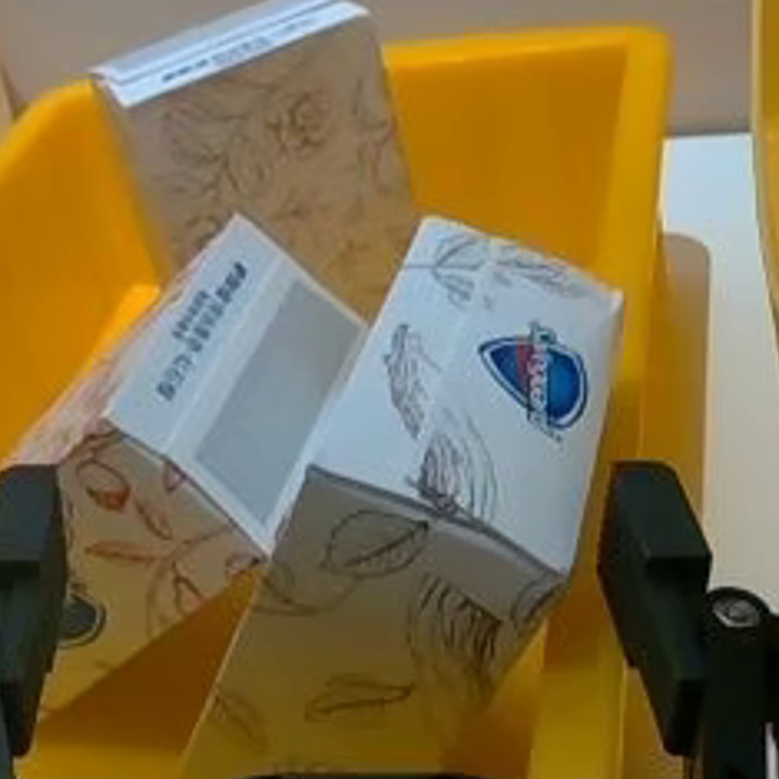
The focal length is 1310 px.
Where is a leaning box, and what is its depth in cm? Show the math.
Location: (435, 459)
Edges: (300, 490), (559, 591)
Span in the image = sqrt((559 - 300)^2 + (591 - 490)^2) = 278 px
Physical span ≈ 3.3 cm
Depth = focal length * physical span / span in the image = 1310 * 3.3 / 278 = 15.6 cm
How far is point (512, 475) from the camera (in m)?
0.163
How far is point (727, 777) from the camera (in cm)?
13.2
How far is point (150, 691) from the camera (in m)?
0.258
